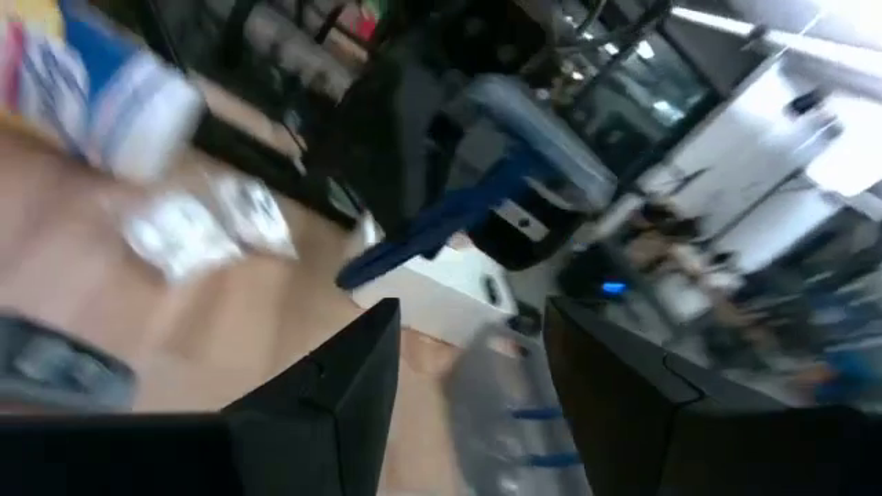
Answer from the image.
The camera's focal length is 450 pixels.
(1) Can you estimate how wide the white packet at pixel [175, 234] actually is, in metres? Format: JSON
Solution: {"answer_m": 0.07}
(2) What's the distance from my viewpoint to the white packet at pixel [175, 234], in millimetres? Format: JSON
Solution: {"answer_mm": 367}
